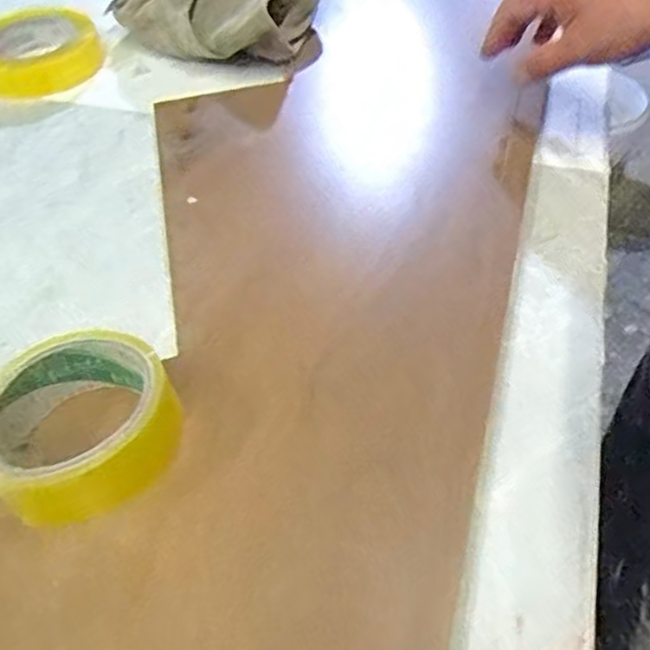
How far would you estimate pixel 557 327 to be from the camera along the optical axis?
1.441ft

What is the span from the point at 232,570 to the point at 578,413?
210 millimetres

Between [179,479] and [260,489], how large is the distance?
0.143 ft

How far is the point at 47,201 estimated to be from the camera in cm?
56.7

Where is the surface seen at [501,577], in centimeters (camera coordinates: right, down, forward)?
(8.9, 12.6, 35.1)

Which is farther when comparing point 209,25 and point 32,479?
point 209,25

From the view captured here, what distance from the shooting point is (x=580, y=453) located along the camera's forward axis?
15.08 inches

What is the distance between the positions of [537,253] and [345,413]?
187mm

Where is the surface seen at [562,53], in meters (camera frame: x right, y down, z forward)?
(0.176, -0.202, 0.479)

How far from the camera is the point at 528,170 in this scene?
0.53 meters

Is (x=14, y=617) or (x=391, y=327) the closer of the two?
(x=14, y=617)

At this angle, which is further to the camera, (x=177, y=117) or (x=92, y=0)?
(x=92, y=0)

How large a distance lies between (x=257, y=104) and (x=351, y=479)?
38.1 centimetres

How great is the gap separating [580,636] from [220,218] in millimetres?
364

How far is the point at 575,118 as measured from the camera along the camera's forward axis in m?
0.57

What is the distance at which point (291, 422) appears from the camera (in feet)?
1.34

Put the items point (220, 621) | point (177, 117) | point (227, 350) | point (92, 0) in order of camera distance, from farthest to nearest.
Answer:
point (92, 0) → point (177, 117) → point (227, 350) → point (220, 621)

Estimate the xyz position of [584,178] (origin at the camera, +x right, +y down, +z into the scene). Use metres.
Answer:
(0.210, -0.118, 0.528)

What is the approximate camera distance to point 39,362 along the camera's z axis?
39.5 centimetres

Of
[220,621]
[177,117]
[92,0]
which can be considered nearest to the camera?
[220,621]

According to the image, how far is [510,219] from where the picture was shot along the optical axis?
1.643 ft

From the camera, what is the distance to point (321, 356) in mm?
438

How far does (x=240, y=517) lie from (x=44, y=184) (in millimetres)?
353
